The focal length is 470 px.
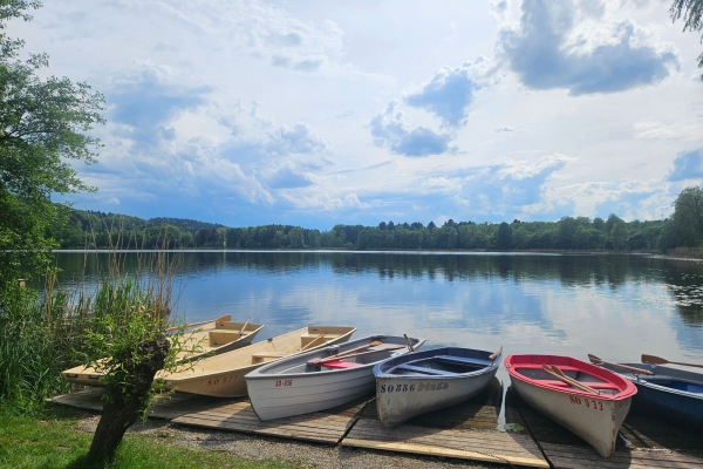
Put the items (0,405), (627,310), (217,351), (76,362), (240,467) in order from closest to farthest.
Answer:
(240,467), (0,405), (76,362), (217,351), (627,310)

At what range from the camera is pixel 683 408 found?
26.8 feet

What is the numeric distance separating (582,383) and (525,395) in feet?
3.65

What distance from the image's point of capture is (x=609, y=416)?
23.0 feet

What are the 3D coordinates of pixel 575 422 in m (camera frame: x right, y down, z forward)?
(3.66, 3.07, 7.61)

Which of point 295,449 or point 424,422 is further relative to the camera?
point 424,422

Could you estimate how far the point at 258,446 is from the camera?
7430 millimetres

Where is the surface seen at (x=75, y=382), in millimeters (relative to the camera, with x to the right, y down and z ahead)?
(-5154, 2769, 8719)

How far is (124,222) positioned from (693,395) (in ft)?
41.7

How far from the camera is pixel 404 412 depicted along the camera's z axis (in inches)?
327

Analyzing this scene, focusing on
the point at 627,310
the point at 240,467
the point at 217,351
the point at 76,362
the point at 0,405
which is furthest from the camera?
the point at 627,310

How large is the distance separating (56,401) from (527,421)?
8.88 meters

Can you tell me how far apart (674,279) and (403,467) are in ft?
162

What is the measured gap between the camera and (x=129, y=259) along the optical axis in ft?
235

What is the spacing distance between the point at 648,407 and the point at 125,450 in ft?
29.6

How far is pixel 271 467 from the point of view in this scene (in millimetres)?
6477

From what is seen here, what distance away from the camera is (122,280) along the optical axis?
1131 cm

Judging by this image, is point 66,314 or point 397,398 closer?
point 397,398

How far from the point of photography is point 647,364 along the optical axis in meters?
10.6

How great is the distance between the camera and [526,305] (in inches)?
1200

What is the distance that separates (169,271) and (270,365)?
12.0 ft

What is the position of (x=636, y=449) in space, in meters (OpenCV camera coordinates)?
(4.50, 3.39, 7.36)

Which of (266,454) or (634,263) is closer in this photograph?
(266,454)
